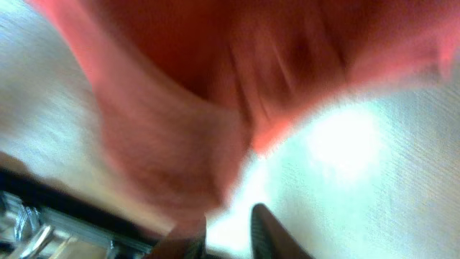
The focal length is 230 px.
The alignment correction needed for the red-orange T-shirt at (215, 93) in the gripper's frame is 0.7 cm to the left and 3.4 cm up.
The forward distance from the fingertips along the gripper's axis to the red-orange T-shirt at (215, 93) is 5.7 cm.
